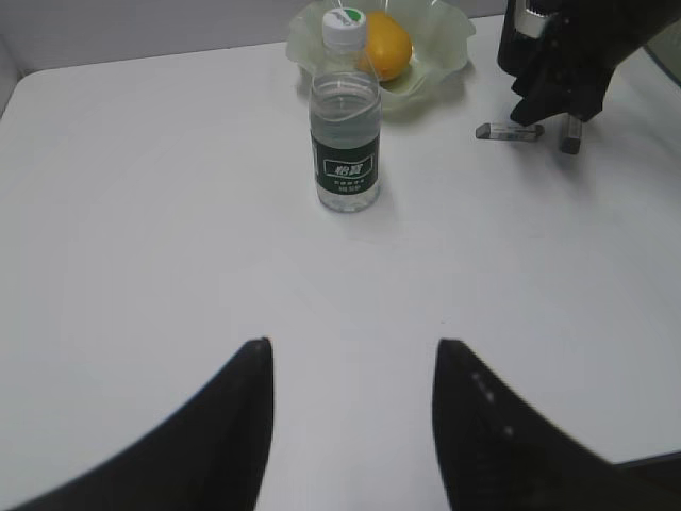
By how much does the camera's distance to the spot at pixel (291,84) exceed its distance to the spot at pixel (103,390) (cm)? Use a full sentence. With the spot at pixel (103,390) set to zero depth, the spot at pixel (291,84) sits at 25.4 centimeters.
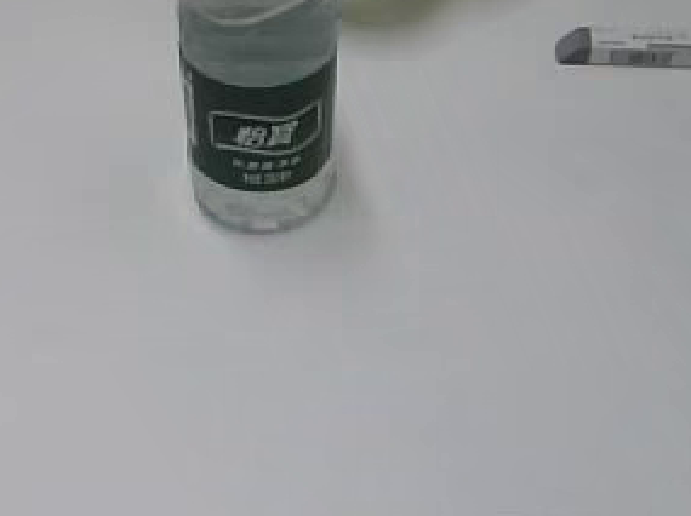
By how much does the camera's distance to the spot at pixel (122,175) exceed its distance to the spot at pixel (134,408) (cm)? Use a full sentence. With the spot at pixel (134,408) set to zero depth, the spot at pixel (122,175) sits at 8.2 centimeters.
